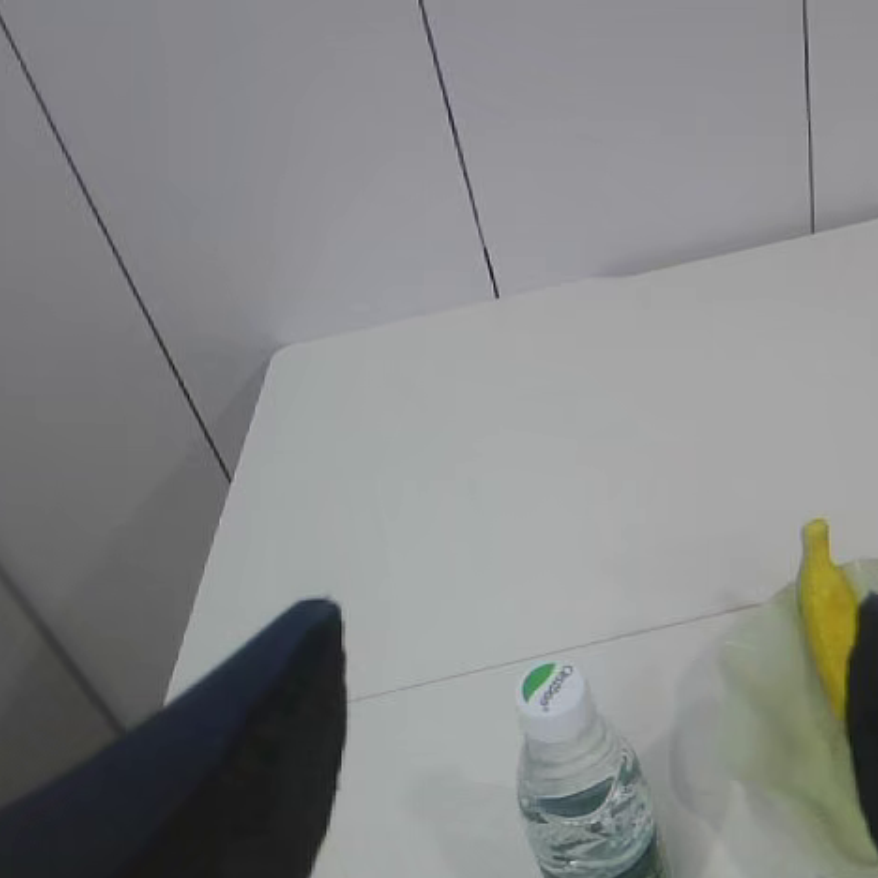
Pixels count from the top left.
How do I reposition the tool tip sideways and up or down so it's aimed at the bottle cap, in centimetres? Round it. 1 cm left, 17 cm down
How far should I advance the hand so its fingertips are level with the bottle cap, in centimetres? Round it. 21 cm
